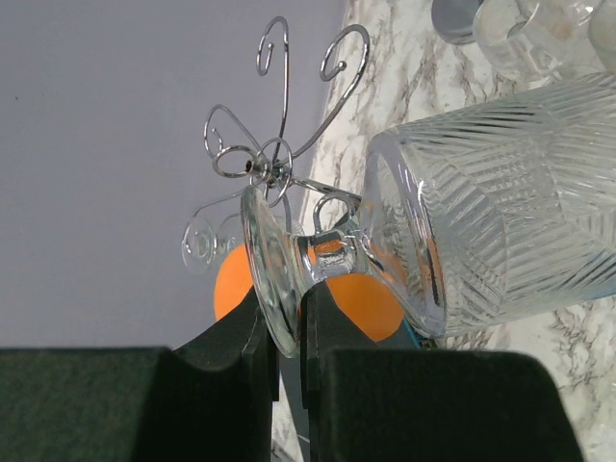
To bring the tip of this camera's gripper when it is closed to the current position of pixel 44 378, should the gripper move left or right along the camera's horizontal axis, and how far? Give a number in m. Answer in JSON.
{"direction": "left", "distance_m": 0.016}

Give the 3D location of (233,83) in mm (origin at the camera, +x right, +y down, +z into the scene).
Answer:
(-140, -275, 678)

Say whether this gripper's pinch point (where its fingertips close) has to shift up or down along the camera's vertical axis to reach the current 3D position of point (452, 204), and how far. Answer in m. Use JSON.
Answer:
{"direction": "up", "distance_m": 0.026}

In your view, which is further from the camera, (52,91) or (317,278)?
(52,91)

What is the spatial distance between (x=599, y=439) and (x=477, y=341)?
0.144m

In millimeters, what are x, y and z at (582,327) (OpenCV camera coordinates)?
(287, 97, 394)

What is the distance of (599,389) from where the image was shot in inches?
14.77

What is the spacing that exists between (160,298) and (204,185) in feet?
0.700

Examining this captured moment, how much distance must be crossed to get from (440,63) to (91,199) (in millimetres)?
578

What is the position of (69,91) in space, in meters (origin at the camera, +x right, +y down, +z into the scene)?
(-0.343, -0.204, 0.530)

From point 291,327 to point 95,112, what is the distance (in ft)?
1.939

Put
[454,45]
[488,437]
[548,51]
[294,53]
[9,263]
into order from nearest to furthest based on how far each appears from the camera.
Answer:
1. [488,437]
2. [548,51]
3. [9,263]
4. [454,45]
5. [294,53]

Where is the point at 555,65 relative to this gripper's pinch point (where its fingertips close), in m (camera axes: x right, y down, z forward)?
(0.245, -0.184, 0.214)

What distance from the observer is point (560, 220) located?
89mm

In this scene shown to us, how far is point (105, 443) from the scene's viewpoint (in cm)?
2.9

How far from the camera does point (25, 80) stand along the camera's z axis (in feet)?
1.634

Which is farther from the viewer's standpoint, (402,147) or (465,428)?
(402,147)

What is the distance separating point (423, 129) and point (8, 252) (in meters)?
0.610

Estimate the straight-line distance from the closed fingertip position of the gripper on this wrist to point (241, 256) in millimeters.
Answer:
140

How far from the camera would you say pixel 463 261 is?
0.298 feet

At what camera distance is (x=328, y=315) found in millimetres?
100

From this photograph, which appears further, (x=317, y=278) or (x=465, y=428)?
(x=317, y=278)

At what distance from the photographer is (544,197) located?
89 millimetres

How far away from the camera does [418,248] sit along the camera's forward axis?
0.311 feet

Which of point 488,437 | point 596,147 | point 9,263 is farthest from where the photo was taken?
point 9,263

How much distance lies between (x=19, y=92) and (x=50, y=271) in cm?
24.8

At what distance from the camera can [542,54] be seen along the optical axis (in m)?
0.343
